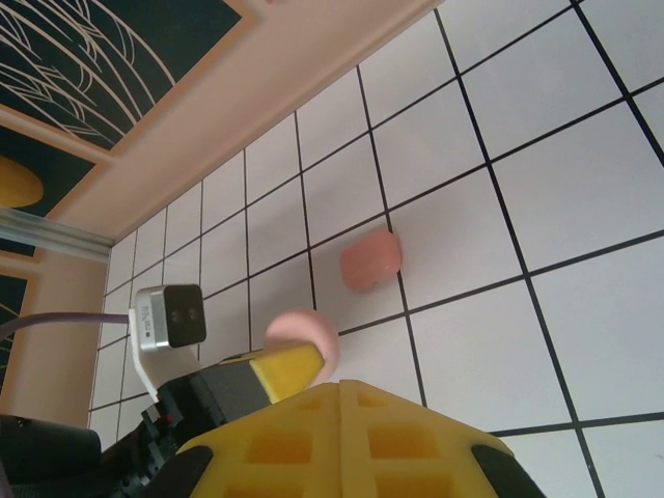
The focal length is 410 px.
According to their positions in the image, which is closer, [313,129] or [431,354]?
[431,354]

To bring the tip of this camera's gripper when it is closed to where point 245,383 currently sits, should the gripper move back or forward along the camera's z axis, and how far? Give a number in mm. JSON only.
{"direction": "forward", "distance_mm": 136}

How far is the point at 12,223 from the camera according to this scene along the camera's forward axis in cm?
72.2

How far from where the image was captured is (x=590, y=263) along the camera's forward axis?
26.9 cm

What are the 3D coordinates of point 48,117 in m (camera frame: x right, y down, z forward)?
(-0.378, -0.181, 0.541)

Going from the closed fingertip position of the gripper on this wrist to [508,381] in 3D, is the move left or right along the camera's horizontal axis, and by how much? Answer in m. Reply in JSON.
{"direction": "right", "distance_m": 0.121}

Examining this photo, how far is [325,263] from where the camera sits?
42.2 cm

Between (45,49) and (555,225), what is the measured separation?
0.548 m

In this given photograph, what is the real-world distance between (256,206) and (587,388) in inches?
15.72

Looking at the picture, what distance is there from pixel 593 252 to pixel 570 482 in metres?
0.144

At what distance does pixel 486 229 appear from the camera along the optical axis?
32.1 cm

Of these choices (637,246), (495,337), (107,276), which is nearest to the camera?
(637,246)

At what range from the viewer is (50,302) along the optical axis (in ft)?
2.434

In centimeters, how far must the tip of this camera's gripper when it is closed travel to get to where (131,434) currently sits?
20.5

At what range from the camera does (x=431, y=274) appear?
34.2 centimetres

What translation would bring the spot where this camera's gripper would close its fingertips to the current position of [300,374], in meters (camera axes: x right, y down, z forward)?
(-0.020, 0.033, 0.136)

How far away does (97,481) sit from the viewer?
229mm

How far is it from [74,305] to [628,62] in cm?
88.1

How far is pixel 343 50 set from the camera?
488 mm

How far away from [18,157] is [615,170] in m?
0.739

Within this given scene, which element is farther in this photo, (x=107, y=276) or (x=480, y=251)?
(x=107, y=276)

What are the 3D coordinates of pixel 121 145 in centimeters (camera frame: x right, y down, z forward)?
(-31.1, -15.9, 60.3)

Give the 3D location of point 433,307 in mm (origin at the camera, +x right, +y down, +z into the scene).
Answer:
(82, 44, 333)

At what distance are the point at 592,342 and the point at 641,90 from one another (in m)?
0.175

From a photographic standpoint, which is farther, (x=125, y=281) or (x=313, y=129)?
(x=125, y=281)

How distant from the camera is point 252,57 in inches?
19.33

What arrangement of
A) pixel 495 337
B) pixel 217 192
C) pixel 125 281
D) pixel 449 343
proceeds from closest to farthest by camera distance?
1. pixel 495 337
2. pixel 449 343
3. pixel 217 192
4. pixel 125 281
